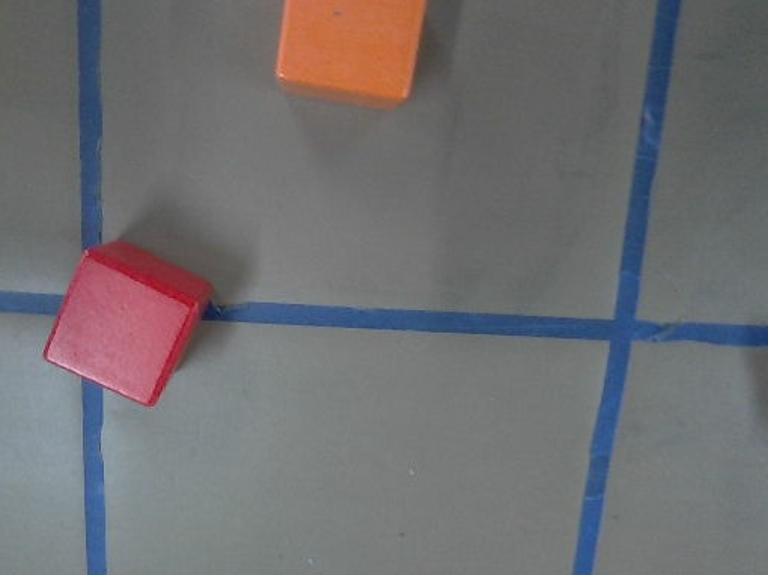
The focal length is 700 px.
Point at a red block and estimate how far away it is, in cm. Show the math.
Location: (133, 307)
Edges: (96, 383), (155, 258)
Apparent size = sqrt((155 - 96)**2 + (383 - 258)**2) = 138 px
Actual size ~ 5.9 cm
Distance = focal length * actual size / apparent size = 700 * 5.9 / 138 = 29.9 cm
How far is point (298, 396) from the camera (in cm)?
33.4
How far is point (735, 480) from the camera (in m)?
0.341
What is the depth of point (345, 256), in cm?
31.7
